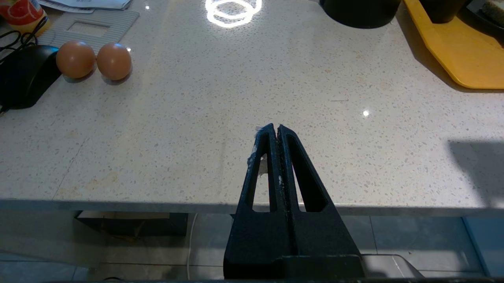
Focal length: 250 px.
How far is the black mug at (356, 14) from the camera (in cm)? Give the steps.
True size ≈ 11.5 cm
Opposite edges: (327, 14), (395, 14)
Size in pixels = 395 - 327 = 68 px
Distance from the camera = focal length · true size / size in pixels = 250 · 11.5 / 68 = 42.3 cm
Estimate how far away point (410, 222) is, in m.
1.090
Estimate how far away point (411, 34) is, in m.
0.443
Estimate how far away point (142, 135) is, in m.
0.330
